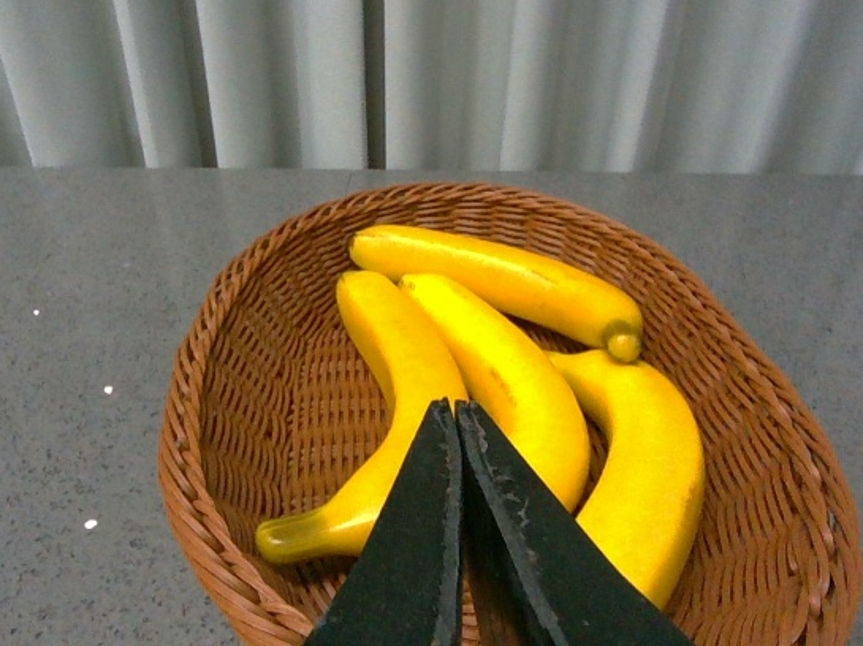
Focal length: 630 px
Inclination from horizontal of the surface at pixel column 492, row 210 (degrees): 74°
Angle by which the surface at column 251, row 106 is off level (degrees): 88°
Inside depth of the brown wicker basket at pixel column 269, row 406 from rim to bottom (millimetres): 59 millimetres
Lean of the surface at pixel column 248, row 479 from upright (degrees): 33°
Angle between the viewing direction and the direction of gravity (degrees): 54°
